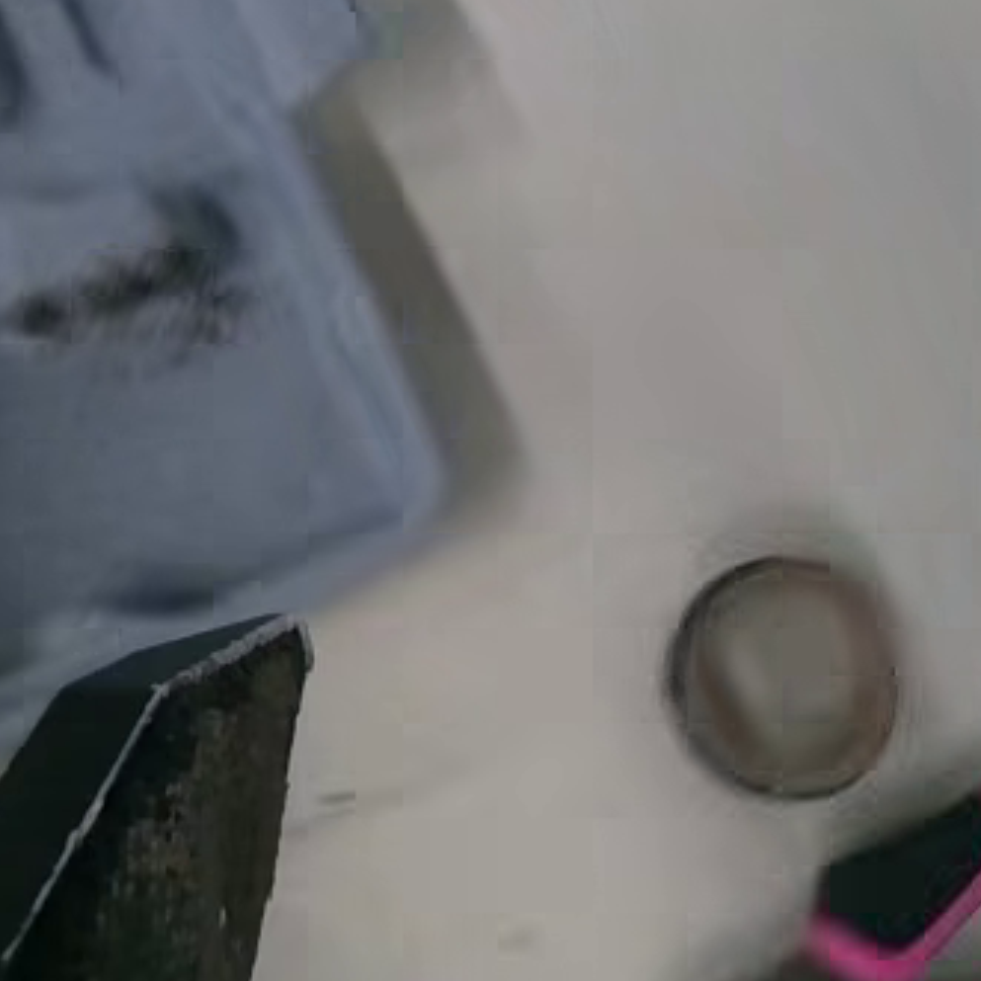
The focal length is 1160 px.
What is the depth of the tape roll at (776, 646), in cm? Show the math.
Physical size ≈ 4.5 cm
Opposite edges: (766, 559), (796, 803)
Size in pixels = √((796 - 766)² + (803 - 559)²) = 246 px
Distance = focal length × physical size / size in pixels = 1160 × 4.5 / 246 = 21.2 cm
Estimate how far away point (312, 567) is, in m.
0.20
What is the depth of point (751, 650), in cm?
21.4
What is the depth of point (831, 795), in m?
0.21
